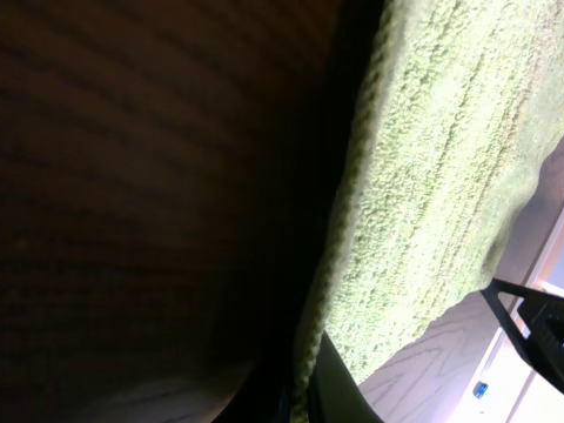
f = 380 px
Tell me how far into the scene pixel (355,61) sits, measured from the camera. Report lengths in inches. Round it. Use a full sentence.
Measured from the camera, pixel (355,61) is 3in away.

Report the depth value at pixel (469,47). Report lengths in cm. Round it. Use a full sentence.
The distance from the camera to pixel (469,47) is 11cm.

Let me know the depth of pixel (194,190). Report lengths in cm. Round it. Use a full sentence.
From the lens, pixel (194,190) is about 6cm away.

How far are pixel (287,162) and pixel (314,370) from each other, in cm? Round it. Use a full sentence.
The estimated distance from pixel (314,370) to pixel (287,162) is 4cm.

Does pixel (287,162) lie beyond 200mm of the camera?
No

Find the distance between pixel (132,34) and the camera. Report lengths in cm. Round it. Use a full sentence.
In camera coordinates, pixel (132,34) has a depth of 5cm.

